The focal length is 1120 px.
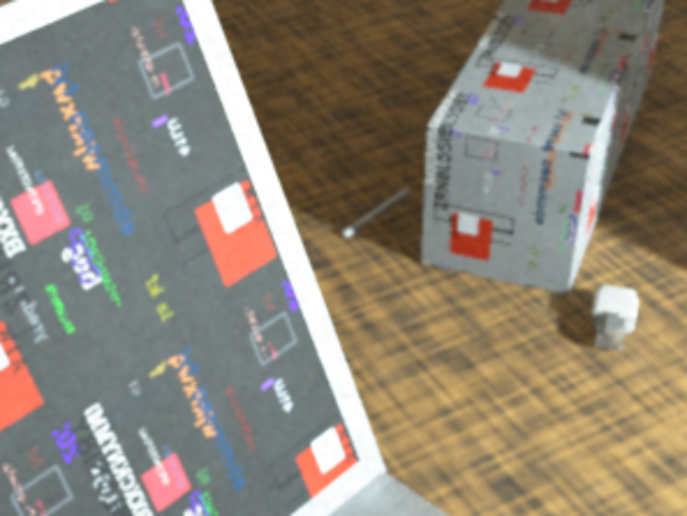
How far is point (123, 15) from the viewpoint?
1.120ft

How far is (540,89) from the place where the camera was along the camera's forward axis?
51.0cm

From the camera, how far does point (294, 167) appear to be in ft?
1.979

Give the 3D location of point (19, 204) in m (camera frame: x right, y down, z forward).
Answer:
(-0.093, -0.015, 0.321)

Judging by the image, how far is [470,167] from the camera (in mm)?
494

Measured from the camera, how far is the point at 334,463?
403 millimetres

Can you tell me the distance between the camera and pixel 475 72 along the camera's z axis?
20.58 inches

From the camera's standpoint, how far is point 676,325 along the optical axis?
49.9 cm

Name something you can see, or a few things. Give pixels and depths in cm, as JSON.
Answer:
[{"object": "plug", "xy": [614, 315], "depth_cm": 48.8}, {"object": "box", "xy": [544, 112], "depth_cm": 49.4}]

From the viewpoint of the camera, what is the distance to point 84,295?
0.336 meters
